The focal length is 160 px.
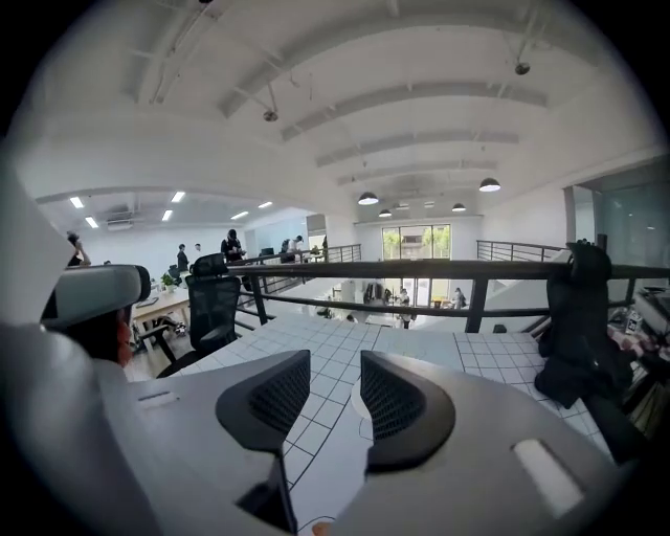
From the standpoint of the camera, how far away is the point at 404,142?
10.346 feet

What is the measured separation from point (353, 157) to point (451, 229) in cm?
447.4

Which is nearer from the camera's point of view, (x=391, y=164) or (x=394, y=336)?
(x=394, y=336)

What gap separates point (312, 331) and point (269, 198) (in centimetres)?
332.4

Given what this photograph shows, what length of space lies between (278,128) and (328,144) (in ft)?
4.556

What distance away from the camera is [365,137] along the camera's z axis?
3245 millimetres

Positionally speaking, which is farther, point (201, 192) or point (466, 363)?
point (201, 192)

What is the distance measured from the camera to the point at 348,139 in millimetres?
3331

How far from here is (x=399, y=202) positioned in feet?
18.461

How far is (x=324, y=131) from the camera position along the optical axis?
9.581ft

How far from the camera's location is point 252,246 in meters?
5.751

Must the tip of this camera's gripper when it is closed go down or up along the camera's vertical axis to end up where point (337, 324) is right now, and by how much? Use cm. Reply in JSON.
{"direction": "down", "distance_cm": 19.2}

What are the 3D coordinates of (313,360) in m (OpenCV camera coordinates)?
(-0.073, 0.294, 0.476)

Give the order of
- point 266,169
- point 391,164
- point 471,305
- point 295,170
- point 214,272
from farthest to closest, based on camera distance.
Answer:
point 391,164, point 295,170, point 266,169, point 214,272, point 471,305

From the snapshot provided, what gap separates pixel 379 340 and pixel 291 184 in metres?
4.123

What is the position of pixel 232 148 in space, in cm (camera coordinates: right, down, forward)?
(-187.9, -225.3, 213.9)

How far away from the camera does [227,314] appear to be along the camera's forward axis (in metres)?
1.031

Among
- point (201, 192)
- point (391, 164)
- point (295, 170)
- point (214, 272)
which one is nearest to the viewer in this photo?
point (214, 272)

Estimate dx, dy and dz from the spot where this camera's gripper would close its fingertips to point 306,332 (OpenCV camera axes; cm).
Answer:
(-12.2, 21.3, 54.8)

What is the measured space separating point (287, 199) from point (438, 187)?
5.076 meters

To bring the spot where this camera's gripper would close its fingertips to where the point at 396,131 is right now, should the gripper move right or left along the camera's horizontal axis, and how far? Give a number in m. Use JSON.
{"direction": "right", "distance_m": 1.457}

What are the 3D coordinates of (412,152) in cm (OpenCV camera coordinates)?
(215.2, -332.8, 353.3)

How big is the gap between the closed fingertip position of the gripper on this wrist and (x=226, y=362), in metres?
0.582

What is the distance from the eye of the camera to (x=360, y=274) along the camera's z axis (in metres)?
0.748

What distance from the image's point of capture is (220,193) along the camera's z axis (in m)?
2.134

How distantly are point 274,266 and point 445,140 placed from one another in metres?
4.722

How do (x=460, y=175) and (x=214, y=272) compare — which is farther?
(x=460, y=175)
